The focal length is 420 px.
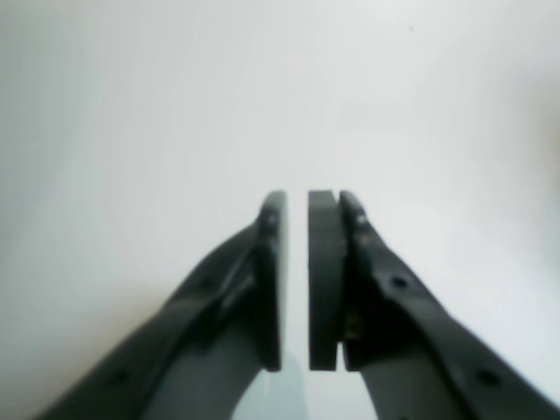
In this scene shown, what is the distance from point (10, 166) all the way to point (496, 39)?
27.6cm

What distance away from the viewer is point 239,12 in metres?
0.263

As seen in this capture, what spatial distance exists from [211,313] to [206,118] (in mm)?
178

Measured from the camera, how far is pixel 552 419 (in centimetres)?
5.1

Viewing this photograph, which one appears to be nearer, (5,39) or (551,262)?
(551,262)

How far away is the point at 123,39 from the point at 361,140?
16.3 centimetres

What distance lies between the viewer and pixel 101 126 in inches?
9.76

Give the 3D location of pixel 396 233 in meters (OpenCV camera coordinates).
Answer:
(0.054, 0.011, 0.192)

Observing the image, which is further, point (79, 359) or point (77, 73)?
point (77, 73)

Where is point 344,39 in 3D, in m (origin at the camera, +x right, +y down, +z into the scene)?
(0.037, -0.095, 0.241)

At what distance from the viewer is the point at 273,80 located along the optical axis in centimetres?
23.9

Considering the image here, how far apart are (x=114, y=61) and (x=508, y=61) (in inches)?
8.80

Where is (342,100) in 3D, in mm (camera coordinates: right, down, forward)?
(34, -58, 226)

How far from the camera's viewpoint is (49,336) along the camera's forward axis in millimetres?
202

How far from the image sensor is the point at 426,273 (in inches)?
7.13

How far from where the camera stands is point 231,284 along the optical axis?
8.4 cm

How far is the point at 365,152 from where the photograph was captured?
211 millimetres

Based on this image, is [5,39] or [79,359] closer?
[79,359]

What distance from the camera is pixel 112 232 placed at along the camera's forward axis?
0.718ft

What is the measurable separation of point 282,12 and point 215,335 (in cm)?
22.9

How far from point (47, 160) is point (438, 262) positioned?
21.5 centimetres
